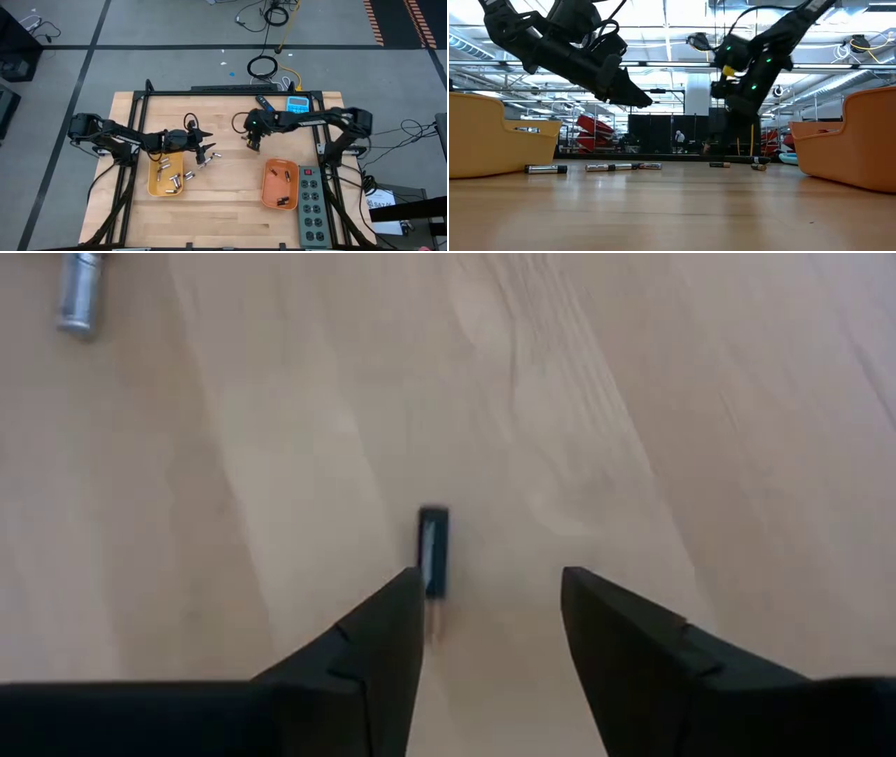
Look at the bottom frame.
Measured from the fingertips, the small dark battery at [436, 550] is 4.5 centimeters away.
